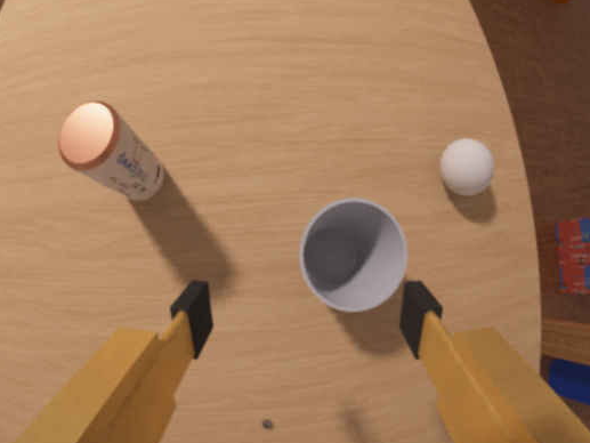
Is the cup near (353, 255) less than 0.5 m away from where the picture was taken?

yes

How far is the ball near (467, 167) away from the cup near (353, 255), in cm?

15.7 cm

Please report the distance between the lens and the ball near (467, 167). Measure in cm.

30.9 cm

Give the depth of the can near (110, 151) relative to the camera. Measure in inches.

7.6 in

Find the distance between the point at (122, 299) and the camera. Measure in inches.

12.0 in

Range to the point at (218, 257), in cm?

32.3 cm

